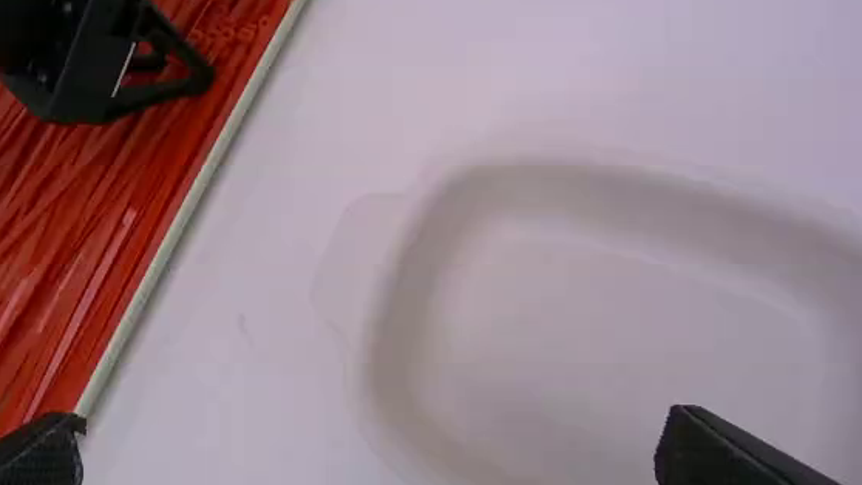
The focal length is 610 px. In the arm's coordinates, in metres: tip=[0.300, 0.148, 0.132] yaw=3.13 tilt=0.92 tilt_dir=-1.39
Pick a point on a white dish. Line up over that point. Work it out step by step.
White dish: pixel (598, 337)
Going straight down, the gripper lands at: (476, 479)
Offset right in the image ≈ 0.054 m
Offset up in the image ≈ 0.054 m
Image right, in the arm's axes = (cos(yaw), sin(yaw)) = (cos(3.13), sin(3.13)) = (-1.000, 0.012)
Image up, in the arm's axes = (-sin(yaw), cos(yaw)) = (-0.012, -1.000)
Move = offset right × image right + offset up × image up = 0.054 × (-1.000, 0.012) + 0.054 × (-0.012, -1.000) = (-0.055, -0.053) m
New position = tip + move = (0.300, 0.148) + (-0.055, -0.053) = (0.245, 0.095) m
Length of the move = √((-0.055)² + (-0.053)²) = 0.076 m
Lined up to begin with (within 0.02 m)? 0.076 ≥ 0.02, so no
